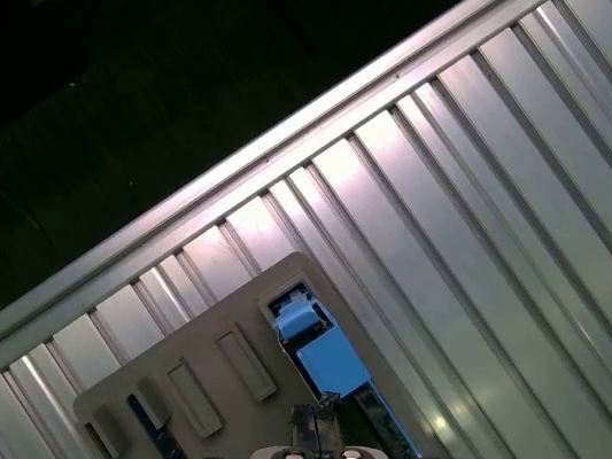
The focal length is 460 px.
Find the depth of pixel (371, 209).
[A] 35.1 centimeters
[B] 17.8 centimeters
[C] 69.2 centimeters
A

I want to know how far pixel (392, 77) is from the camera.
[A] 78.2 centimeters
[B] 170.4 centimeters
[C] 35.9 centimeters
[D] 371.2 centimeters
C

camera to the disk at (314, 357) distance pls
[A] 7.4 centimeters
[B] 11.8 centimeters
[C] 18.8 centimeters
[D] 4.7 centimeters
C

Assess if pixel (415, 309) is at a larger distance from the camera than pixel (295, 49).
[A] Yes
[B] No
B

